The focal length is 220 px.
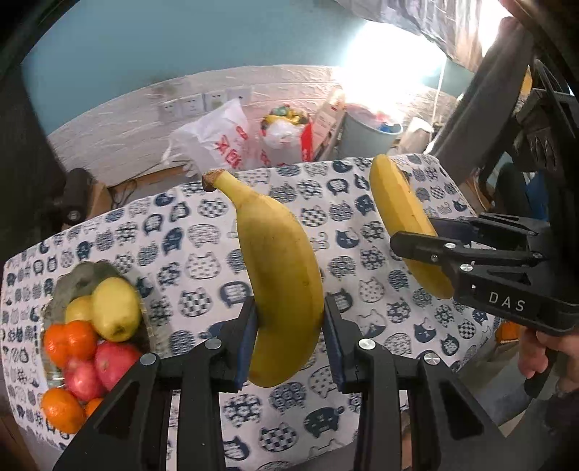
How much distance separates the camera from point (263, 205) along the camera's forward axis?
0.358ft

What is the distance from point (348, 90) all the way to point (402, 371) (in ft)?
2.973

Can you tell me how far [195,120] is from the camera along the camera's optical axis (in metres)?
0.664

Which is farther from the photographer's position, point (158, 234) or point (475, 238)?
point (158, 234)

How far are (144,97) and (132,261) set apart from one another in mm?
622

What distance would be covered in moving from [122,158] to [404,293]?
99.3 centimetres

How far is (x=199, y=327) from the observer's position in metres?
0.218

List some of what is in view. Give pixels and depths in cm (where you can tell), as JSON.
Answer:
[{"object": "fruit bowl", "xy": [77, 281]}, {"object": "cat-print tablecloth", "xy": [203, 254], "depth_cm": 26.5}, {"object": "yellow apple", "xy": [116, 308], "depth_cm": 16.6}]

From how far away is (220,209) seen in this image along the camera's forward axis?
0.306m

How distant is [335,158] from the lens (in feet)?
2.946

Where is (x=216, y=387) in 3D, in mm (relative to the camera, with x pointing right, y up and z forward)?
(-25, -50, 64)

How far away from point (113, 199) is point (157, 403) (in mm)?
1018

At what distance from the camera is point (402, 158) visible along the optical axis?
411mm

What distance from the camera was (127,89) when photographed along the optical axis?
0.443 metres

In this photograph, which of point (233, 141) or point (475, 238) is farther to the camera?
point (233, 141)

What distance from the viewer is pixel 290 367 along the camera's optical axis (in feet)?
0.369

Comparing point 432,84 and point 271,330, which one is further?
point 432,84

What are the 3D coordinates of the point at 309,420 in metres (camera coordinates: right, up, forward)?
(0.023, -0.190, 0.184)
